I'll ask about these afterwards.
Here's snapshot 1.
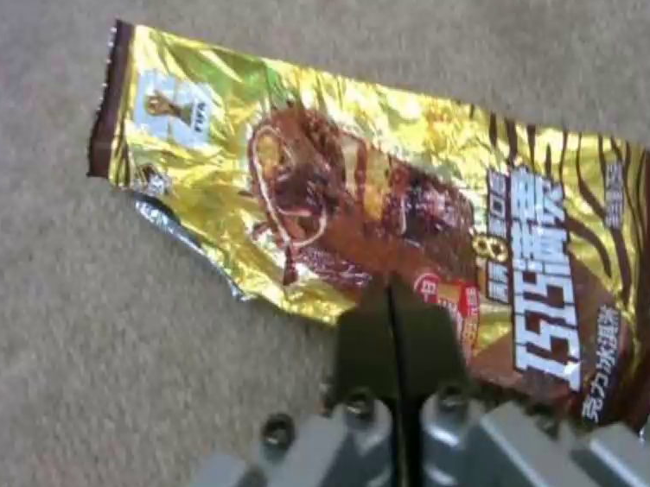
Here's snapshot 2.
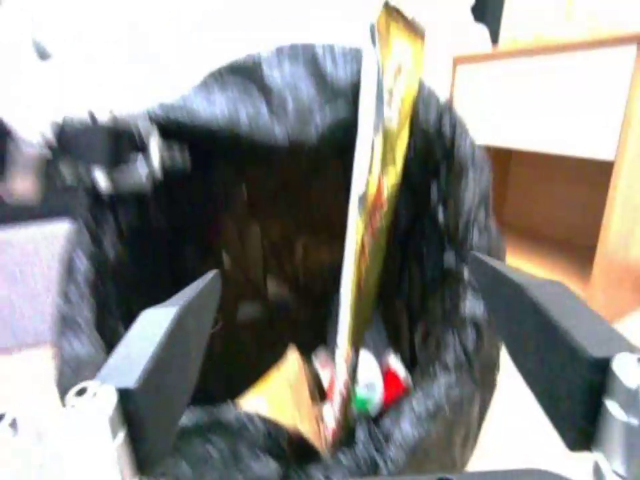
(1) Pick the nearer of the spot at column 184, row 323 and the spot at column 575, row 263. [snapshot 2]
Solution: The spot at column 184, row 323
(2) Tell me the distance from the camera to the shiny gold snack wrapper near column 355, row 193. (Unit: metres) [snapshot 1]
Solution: Roughly 0.150 meters
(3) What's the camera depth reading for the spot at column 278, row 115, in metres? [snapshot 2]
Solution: Roughly 0.274 meters
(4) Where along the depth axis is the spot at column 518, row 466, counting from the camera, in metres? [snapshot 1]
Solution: Roughly 0.064 meters
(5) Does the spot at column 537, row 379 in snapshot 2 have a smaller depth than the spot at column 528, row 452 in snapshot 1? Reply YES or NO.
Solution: NO
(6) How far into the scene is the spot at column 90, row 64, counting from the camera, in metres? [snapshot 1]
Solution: Roughly 0.227 meters
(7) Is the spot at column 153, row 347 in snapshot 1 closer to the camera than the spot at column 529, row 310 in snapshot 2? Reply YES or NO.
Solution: NO
